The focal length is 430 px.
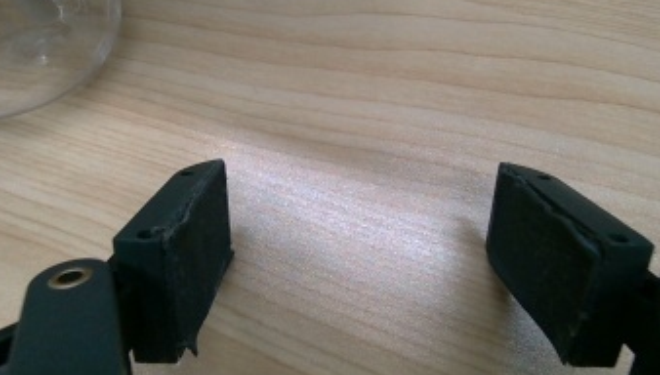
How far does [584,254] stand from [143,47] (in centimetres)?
13.4

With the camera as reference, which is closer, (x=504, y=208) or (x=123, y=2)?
(x=504, y=208)

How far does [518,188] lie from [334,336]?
5.0 cm

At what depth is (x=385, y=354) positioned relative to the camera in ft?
0.310

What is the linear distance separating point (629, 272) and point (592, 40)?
109 mm

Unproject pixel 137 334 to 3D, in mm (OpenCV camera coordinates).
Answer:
(-31, 23, 68)

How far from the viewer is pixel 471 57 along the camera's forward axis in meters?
0.135

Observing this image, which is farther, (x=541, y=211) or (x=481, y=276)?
(x=481, y=276)

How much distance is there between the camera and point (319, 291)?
3.96 inches

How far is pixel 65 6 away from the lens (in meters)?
0.144

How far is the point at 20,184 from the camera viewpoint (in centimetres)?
11.3

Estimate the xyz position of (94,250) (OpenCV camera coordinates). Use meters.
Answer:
(-0.058, 0.016, 0.105)

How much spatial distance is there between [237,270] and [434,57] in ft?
0.293

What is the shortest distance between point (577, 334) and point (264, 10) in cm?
13.0

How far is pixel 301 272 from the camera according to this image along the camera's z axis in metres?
0.103

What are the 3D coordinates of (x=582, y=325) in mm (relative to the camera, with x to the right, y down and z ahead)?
(39, 21, 65)

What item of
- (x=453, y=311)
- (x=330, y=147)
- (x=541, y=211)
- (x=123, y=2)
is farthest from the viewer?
(x=123, y=2)

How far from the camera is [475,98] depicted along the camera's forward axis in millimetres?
128

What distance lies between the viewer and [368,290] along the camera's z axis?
0.101 meters

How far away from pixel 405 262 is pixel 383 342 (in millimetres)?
20

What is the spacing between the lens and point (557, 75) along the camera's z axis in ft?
0.436

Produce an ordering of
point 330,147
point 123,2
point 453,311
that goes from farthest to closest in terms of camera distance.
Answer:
1. point 123,2
2. point 330,147
3. point 453,311

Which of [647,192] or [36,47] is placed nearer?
[647,192]
